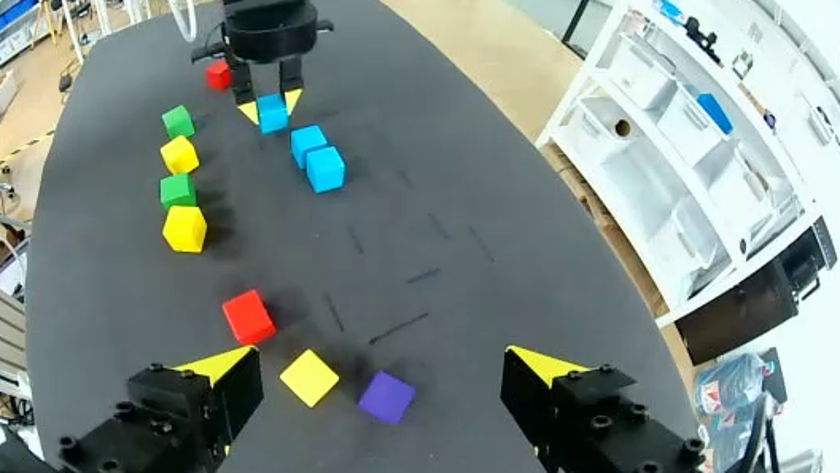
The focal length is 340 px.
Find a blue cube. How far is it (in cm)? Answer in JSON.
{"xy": [325, 164], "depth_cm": 31.3}
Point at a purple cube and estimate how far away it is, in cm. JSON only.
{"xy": [388, 395], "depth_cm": 21.5}
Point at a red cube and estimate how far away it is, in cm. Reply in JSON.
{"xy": [247, 316], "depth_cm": 22.6}
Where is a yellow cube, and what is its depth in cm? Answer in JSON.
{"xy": [307, 376], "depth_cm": 21.2}
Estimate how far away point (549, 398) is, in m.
0.075
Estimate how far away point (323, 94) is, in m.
0.415
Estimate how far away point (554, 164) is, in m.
1.524
